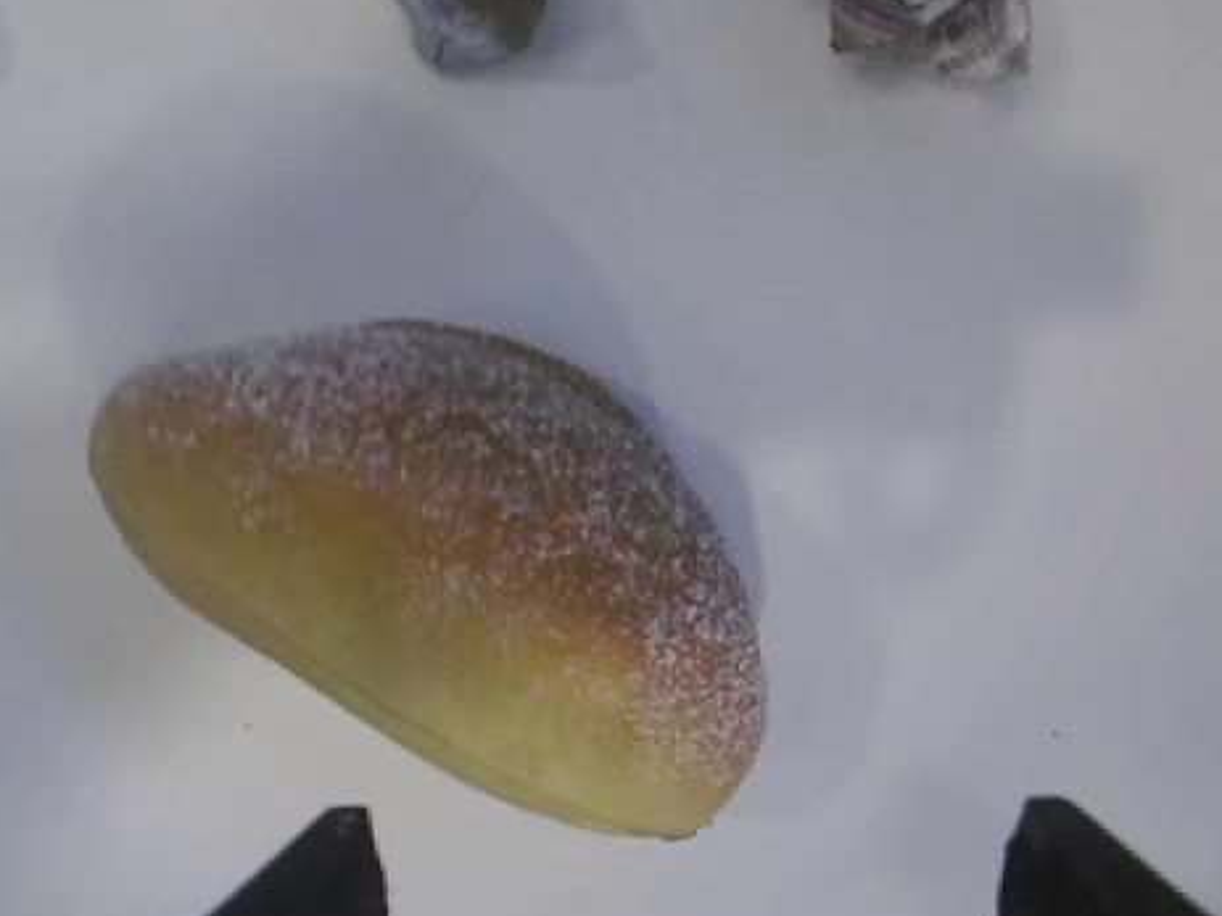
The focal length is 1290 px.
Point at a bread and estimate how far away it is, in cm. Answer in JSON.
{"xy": [423, 513], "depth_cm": 17.8}
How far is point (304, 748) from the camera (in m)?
0.245
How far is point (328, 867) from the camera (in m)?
0.102
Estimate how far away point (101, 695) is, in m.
0.236
